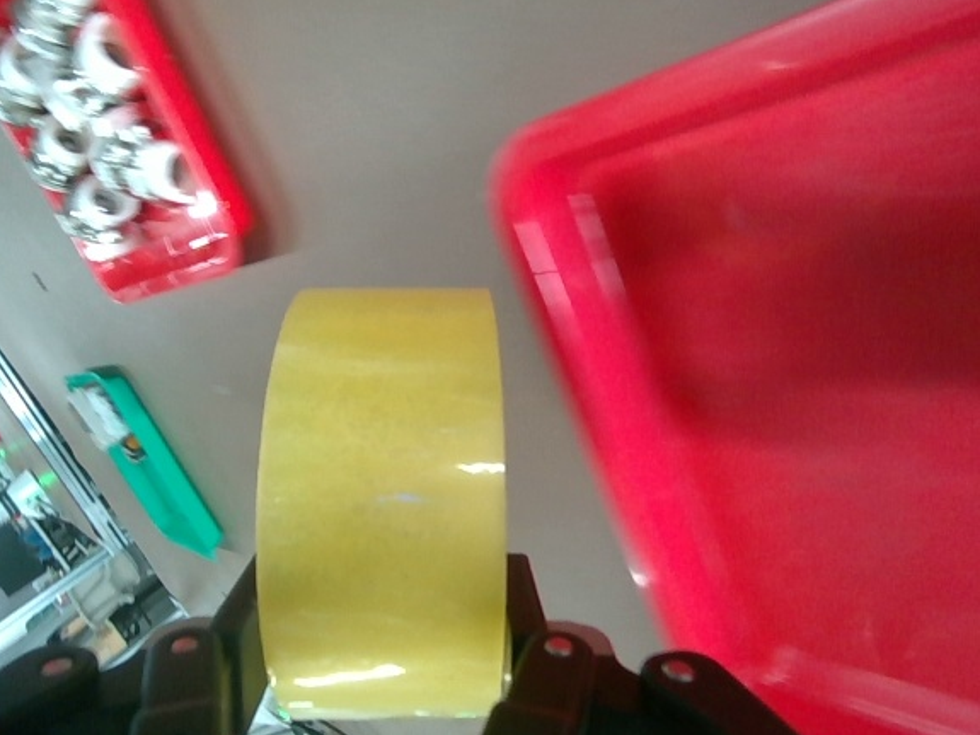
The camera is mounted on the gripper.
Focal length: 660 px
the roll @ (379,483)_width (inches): 1.9
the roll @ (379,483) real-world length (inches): 3.8
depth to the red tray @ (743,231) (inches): 9.3
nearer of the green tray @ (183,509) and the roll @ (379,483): roll
